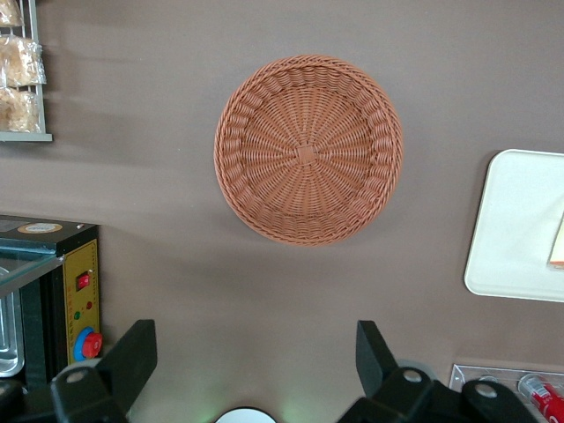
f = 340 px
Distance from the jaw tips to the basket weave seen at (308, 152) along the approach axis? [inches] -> About 16.9 inches along the axis.
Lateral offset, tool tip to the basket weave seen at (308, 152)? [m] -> I'd say 0.055 metres right.
